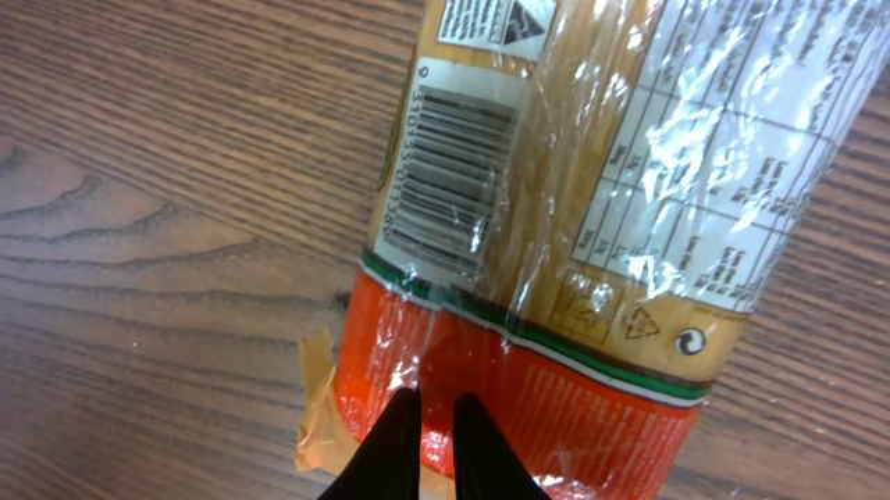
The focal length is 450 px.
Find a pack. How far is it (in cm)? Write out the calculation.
Pixel: (584, 209)
Edges: (387, 171), (763, 282)
Span in the image = √((763 − 387)² + (282 − 171)²) = 392 px
Real span ≈ 7.3 cm
Depth = focal length × real span ÷ span in the image = 450 × 7.3 ÷ 392 = 8.4 cm
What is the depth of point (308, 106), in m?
0.126
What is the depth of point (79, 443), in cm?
17.1
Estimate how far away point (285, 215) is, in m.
0.134
